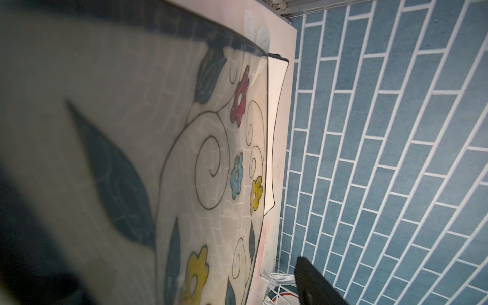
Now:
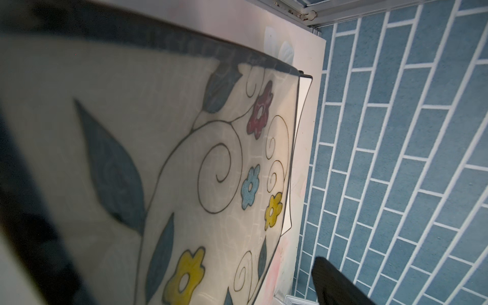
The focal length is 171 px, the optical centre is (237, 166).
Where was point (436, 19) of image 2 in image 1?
[386, 14]
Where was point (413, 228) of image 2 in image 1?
[374, 199]
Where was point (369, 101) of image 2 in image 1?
[336, 88]
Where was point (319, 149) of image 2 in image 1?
[294, 135]
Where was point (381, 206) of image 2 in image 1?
[348, 182]
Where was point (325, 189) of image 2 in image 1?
[301, 172]
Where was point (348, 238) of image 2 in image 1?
[322, 215]
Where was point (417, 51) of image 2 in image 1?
[373, 42]
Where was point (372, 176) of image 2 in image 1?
[340, 156]
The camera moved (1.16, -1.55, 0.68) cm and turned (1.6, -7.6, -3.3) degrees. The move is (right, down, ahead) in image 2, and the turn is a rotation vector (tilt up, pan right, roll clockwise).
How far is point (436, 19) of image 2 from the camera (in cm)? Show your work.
Match in image 1: (386, 14)
Lens distortion: small, but non-square pixels can throw off triangulation
Estimated depth ≈ 27.5 cm
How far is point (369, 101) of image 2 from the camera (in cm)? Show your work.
Match in image 1: (336, 88)
Lens distortion: small, but non-square pixels can throw off triangulation
Estimated depth ≈ 35.7 cm
